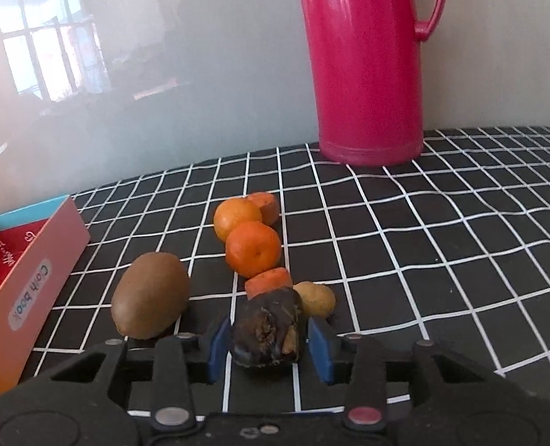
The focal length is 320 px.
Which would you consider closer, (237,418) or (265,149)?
(237,418)

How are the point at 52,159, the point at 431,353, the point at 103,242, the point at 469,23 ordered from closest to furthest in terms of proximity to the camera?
the point at 431,353 → the point at 103,242 → the point at 469,23 → the point at 52,159

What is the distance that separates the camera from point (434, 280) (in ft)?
0.67

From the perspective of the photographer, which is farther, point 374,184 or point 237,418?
point 374,184

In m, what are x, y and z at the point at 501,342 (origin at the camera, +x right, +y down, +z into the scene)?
(0.135, 0.068, 0.150)

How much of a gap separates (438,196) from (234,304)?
211 mm

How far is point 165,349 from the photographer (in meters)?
0.08

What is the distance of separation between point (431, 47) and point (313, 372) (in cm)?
44.0

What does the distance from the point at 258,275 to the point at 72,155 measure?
421 millimetres

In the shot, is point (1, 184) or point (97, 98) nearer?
point (97, 98)

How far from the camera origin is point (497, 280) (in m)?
0.19

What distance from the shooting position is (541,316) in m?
0.15

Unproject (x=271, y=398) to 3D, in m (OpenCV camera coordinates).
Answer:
(-0.002, 0.092, 0.155)

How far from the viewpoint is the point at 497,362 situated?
141mm

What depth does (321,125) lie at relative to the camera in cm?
38.2

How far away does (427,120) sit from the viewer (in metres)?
0.43

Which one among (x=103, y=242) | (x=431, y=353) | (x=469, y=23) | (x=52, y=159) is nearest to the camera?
(x=431, y=353)

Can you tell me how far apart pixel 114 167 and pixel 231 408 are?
0.43 metres

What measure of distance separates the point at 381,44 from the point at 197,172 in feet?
0.89

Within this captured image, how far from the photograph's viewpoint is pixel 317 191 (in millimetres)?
322

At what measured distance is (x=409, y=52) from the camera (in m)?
0.29

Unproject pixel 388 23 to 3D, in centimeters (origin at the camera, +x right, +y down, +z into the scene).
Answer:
(11.4, -20.4, 27.2)

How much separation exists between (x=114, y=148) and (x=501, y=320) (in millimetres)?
509
